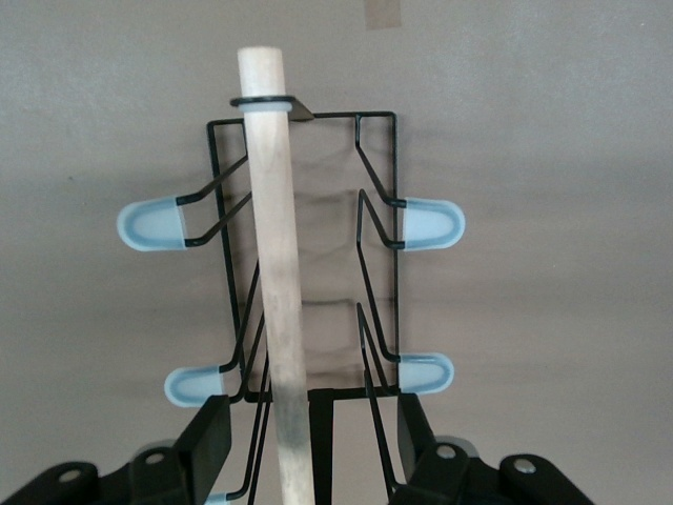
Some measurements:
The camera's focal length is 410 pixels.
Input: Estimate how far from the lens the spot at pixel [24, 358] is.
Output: 13.4 inches
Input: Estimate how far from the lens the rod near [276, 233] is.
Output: 5.1 inches
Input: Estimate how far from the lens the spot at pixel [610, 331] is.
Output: 13.4 inches
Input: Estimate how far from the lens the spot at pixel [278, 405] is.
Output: 6.0 inches
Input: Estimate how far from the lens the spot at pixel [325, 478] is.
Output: 11.2 inches
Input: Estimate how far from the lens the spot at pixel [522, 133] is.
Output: 11.5 inches
